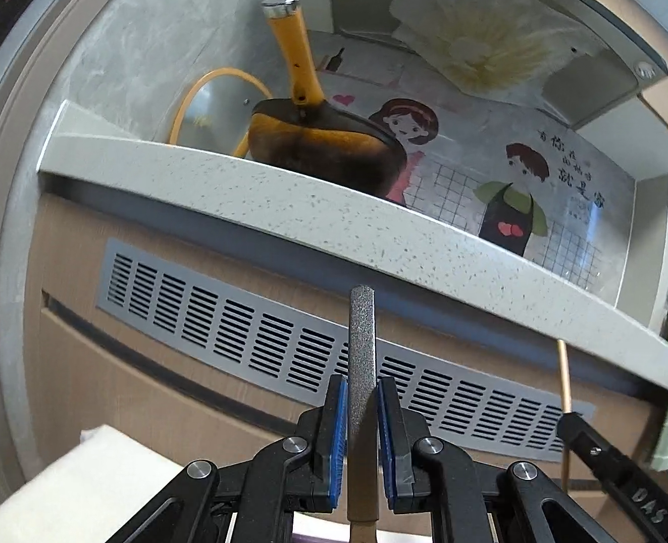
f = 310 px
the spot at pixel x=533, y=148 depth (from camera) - 78 cm
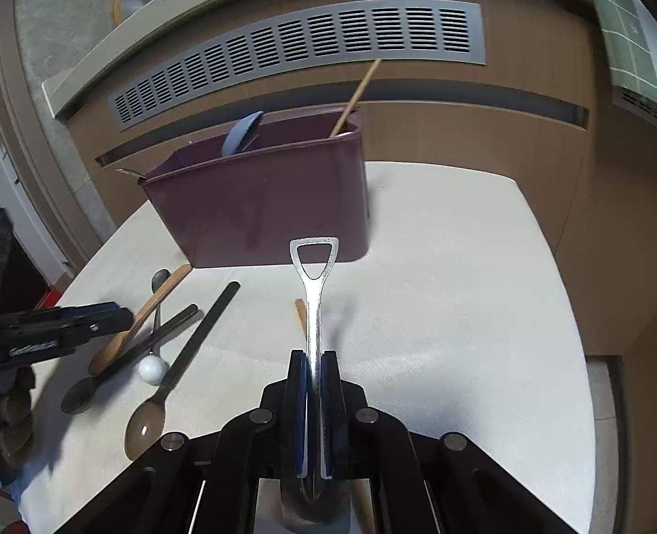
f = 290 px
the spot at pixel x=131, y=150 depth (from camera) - 43 cm
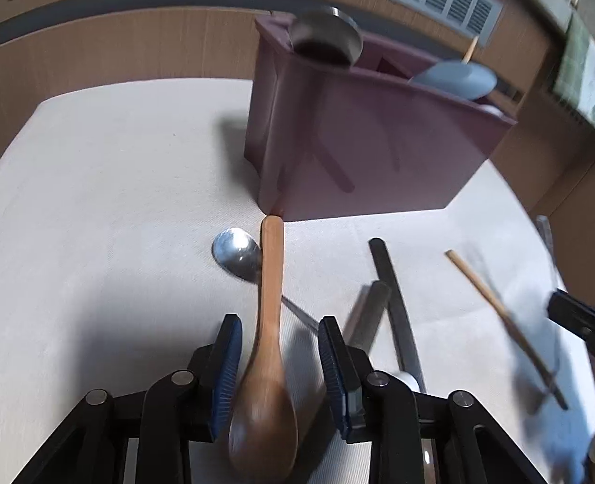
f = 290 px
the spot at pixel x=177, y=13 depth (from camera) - 21 cm
